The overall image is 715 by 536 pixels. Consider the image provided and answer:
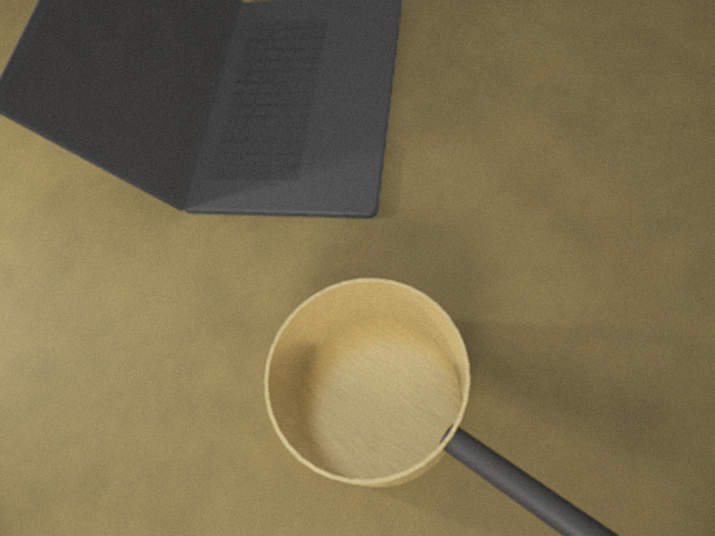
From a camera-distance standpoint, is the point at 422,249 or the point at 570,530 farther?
the point at 422,249

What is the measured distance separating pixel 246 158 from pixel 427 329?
312 millimetres

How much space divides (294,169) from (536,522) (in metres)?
0.445

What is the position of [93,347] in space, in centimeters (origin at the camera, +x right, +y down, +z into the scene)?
(-29.3, 8.9, 60.0)

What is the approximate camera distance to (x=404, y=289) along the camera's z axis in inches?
18.69

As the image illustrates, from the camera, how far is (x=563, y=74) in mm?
660

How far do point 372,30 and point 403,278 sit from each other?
36.0 cm

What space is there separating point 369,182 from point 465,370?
27.0 cm

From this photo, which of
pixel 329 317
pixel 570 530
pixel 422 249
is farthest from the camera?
pixel 422 249

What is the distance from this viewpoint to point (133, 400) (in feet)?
1.860

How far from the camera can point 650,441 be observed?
47.8 cm

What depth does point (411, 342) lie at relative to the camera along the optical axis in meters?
0.544

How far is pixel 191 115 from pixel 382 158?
9.80 inches

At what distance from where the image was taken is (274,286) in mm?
598

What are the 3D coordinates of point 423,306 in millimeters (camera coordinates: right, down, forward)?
(59, 34, 483)

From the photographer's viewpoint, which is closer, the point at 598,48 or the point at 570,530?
the point at 570,530

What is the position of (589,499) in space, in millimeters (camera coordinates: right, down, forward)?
(200, 200, 466)

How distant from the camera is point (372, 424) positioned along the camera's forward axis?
51.6 cm

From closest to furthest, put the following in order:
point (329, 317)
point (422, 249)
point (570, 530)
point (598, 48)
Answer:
point (570, 530), point (329, 317), point (422, 249), point (598, 48)

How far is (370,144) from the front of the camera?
64.4cm

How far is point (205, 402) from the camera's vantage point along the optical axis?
554mm

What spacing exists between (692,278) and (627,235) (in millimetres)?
72
